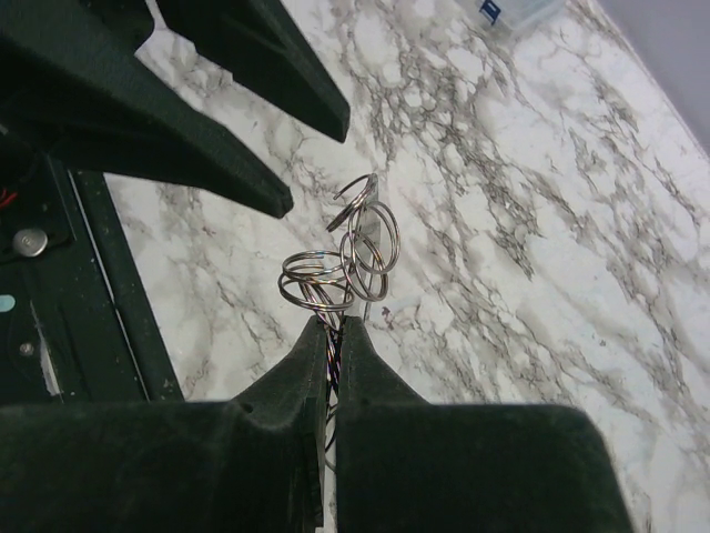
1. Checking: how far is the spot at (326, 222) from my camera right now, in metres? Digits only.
0.467
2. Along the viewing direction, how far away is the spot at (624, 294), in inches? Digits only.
19.5
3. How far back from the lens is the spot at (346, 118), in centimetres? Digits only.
14.3
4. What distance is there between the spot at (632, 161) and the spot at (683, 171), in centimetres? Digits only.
7.4
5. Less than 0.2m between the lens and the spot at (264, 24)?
Yes.
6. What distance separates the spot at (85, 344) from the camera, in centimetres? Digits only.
39.7
